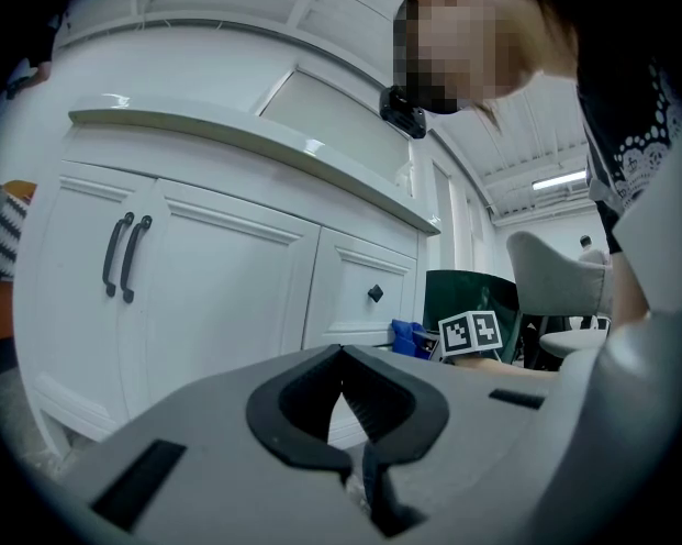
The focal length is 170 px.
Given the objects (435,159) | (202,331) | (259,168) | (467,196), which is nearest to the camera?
(202,331)

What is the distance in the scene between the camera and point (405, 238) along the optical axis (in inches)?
16.51

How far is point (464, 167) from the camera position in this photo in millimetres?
2006

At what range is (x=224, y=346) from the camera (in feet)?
0.679

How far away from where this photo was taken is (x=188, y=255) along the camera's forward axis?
188 millimetres

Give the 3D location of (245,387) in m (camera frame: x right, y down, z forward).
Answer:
(-0.041, 0.050, 0.059)

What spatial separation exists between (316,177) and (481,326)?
39.6cm

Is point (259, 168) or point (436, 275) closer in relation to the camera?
point (259, 168)

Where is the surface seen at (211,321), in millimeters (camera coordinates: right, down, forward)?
(-188, 73, 201)

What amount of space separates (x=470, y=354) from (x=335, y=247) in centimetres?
29.8

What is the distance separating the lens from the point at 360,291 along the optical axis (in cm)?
33.7

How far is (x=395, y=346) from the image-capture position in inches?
14.42

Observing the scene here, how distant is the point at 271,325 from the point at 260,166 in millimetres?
271

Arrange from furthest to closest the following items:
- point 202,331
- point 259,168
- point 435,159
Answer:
point 435,159 > point 259,168 > point 202,331

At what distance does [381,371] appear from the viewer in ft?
0.248

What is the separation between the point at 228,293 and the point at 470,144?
3218mm

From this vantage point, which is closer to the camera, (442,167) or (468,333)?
(468,333)

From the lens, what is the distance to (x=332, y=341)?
292 mm

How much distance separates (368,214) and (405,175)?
12.54 inches

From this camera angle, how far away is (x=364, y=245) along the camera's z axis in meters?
0.340

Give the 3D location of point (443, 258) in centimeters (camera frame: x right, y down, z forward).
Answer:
(121.3, -15.7, 178.5)

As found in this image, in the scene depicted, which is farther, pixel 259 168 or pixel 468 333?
pixel 259 168

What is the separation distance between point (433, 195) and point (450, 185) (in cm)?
111.7
